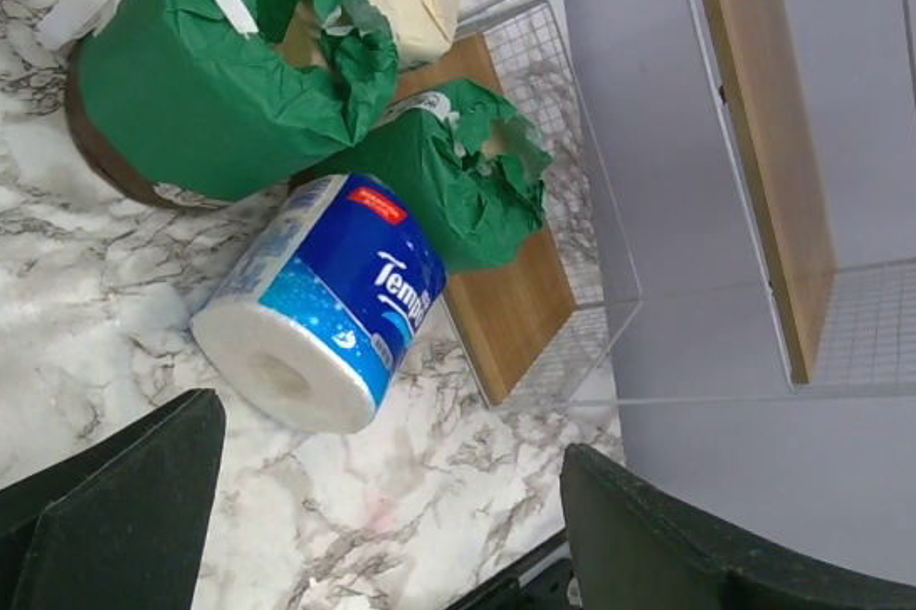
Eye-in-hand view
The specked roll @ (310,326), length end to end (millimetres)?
Best guess, 144 mm.
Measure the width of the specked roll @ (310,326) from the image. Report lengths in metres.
0.100 m, roughly.
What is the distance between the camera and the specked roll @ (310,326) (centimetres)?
I'd say 32.1 cm.
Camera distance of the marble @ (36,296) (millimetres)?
The depth is 318 mm.
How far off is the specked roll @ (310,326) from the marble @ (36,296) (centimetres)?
Somewhere around 13.5 cm.
